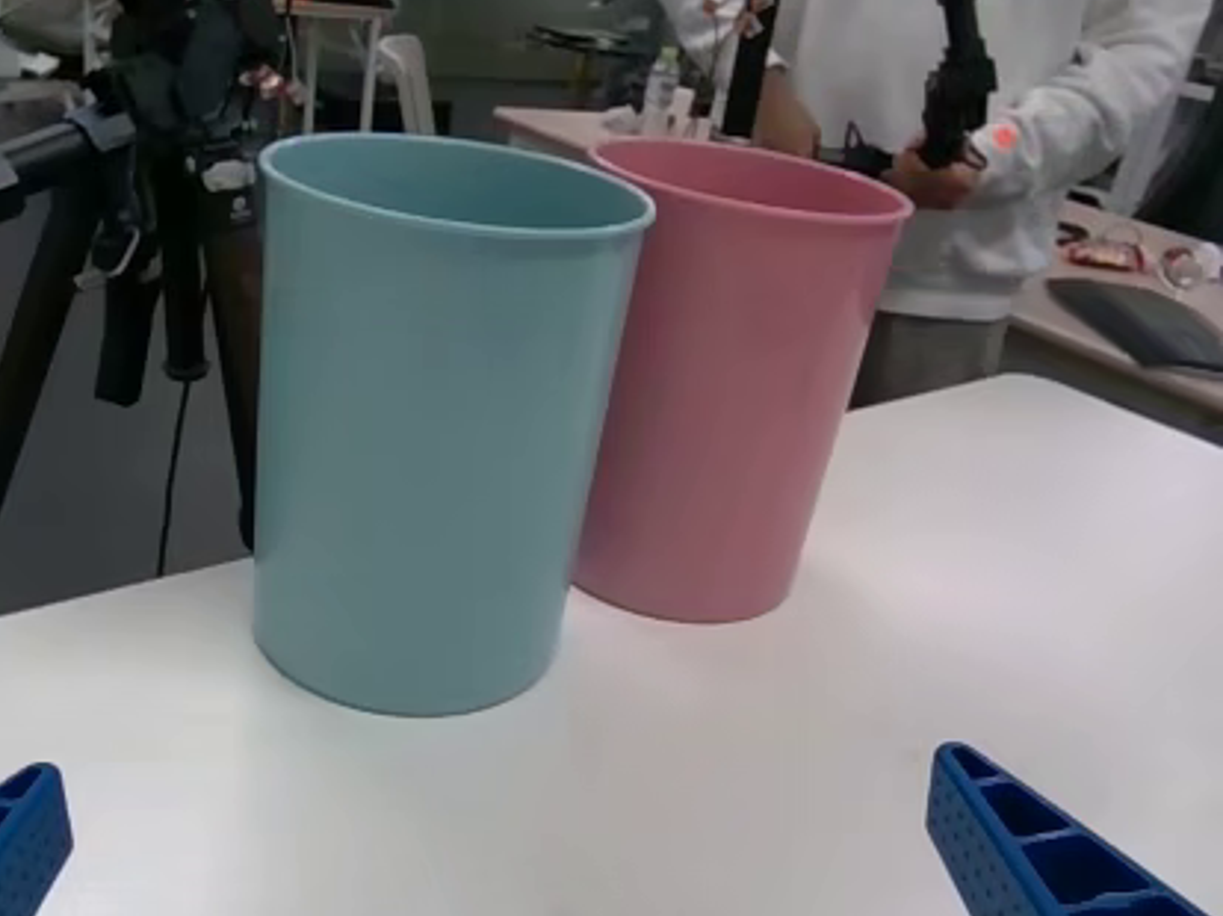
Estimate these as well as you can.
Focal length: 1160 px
The light blue bin is approximately 132 millimeters in width.
Judging from the image, the light blue bin is about 246 millimeters long.
The camera is separated from the light blue bin by 400 millimeters.
